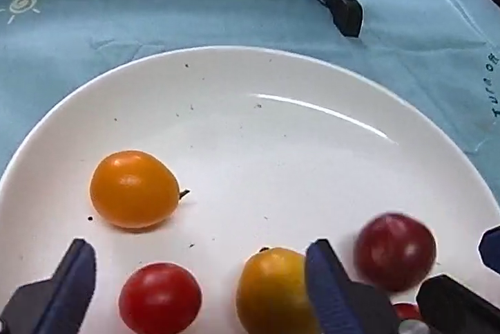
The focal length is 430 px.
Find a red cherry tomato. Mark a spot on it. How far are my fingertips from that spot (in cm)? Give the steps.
Where the fingertips would meet: at (197, 247), depth ≈ 13.1 cm
Red cherry tomato: at (161, 295), depth ≈ 14.7 cm
Forward = object depth - fingertip depth = 14.7 - 13.1 = 1.6 cm
Right of the fingertips ≈ -1.3 cm
Down from the fingertips ≈ 2.3 cm
Distance = √(forward² + right² + down²) = √(1.6² + (-1.3)² + 2.3²) = 3.1 cm
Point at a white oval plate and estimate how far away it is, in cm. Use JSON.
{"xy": [288, 149], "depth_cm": 24.2}
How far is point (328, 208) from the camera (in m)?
0.217
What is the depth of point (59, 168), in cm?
19.5
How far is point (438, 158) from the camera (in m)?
0.224
